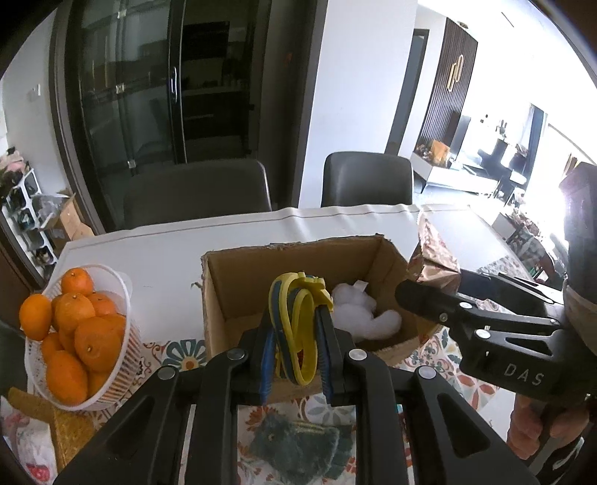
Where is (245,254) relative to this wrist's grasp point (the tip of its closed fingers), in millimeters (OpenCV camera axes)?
(-56, -33, 121)

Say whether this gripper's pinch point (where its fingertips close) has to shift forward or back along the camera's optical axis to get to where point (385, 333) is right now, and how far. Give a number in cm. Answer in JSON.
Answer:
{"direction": "forward", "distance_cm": 13.3}

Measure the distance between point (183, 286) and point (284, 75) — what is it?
1.36 m

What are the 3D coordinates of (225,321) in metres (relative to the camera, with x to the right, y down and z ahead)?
(-0.107, 0.103, 0.326)

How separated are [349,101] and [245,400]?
4.783ft

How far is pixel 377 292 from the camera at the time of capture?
32.3cm

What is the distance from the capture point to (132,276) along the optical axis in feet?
1.22

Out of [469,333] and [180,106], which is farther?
[180,106]

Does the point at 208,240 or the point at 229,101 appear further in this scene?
the point at 229,101

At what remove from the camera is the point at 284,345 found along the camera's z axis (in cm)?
10.1

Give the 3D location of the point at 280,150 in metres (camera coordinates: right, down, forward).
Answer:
(-0.111, -0.720, 1.488)

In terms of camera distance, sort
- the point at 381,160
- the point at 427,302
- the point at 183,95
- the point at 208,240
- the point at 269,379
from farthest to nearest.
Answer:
the point at 183,95 → the point at 381,160 → the point at 208,240 → the point at 427,302 → the point at 269,379

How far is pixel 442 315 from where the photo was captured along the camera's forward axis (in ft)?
0.33

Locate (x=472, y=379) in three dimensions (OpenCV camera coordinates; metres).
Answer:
(0.332, 0.237, 0.285)

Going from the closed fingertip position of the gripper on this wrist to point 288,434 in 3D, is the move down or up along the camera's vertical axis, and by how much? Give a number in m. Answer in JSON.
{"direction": "down", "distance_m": 0.183}

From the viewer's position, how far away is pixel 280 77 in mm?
1103

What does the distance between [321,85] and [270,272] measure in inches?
47.59

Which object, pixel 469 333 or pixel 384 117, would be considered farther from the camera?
pixel 384 117

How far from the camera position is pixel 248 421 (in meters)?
0.24

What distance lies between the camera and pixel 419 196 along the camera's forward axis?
2335mm

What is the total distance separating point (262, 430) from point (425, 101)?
3.08 m

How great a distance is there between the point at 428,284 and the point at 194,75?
3309mm

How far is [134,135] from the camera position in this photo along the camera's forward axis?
977 millimetres

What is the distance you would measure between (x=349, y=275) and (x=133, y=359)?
34.2 centimetres

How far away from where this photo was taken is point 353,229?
0.54 meters

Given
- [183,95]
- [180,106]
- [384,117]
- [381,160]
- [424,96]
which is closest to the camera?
[381,160]

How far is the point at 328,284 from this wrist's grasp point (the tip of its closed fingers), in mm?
205
